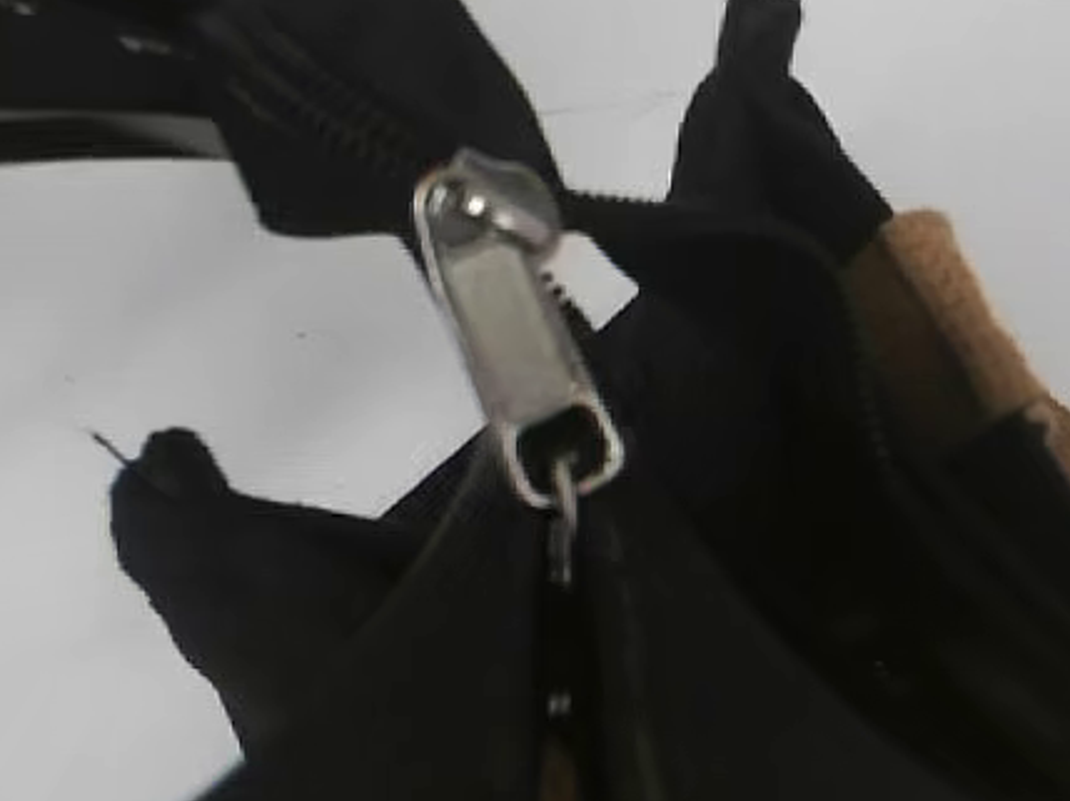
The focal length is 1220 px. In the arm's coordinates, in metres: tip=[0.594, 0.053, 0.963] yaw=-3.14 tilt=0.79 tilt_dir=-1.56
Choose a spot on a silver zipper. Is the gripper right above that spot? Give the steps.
Silver zipper: pixel (515, 345)
Spot straight below the gripper: (560, 654)
Error right in the picture ≈ -0.004 m
Error up in the picture ≈ 0.014 m
Picture right, in the arm's axes = (cos(yaw), sin(yaw)) = (cos(-3.14), sin(-3.14)) = (-1.000, -0.002)
Picture up, in the arm's axes = (-sin(yaw), cos(yaw)) = (0.002, -1.000)
Move = error right × picture right + error up × picture up = -0.004 × (-1.000, -0.002) + 0.014 × (0.002, -1.000) = (0.004, -0.014) m
New position = tip + move = (0.594, 0.053) + (0.004, -0.014) = (0.598, 0.039) m
Length of the move = √(0.004² + (-0.014)²) = 0.015 m
Lined up (within 0.02 m)? 0.015 < 0.02, so yes
